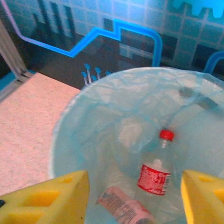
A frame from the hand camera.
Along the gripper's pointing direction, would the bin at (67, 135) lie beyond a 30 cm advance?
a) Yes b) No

b) No

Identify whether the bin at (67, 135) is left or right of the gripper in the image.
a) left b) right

a) left

